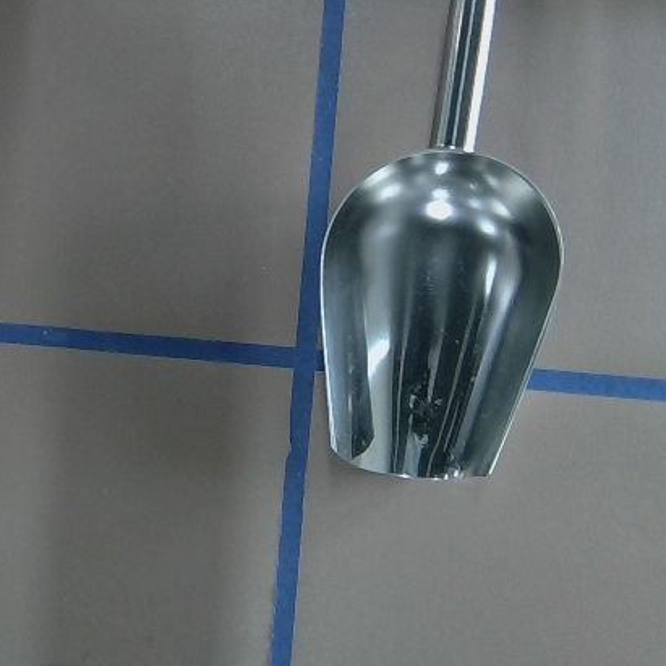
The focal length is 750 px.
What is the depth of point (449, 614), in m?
0.345
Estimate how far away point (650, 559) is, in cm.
33.8
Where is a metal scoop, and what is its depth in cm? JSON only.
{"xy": [441, 256], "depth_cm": 31.7}
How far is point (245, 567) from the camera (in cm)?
35.4
